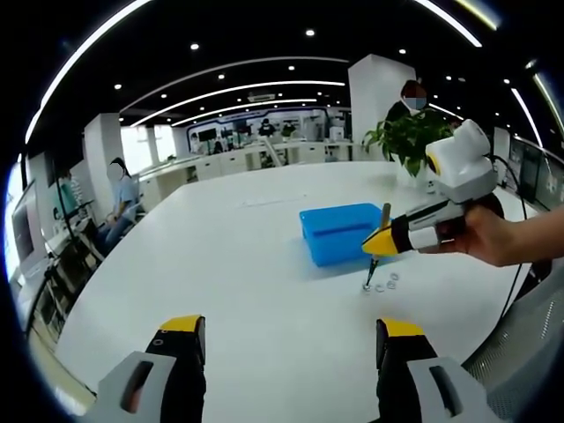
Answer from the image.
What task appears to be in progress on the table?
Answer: A person appears to be using a hand-held gripper to pick up small ring-shaped items from the table.
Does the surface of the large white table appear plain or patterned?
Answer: Plain, without a pattern.
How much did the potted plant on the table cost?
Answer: The price of the plant cannot be determined from the photo.
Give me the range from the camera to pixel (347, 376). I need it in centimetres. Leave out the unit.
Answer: 14.4
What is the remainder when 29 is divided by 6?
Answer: The remainder is 5.
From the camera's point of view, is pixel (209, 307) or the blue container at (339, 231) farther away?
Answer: blue container at (339, 231)
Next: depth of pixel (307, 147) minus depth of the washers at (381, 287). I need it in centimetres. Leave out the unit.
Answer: 235.0
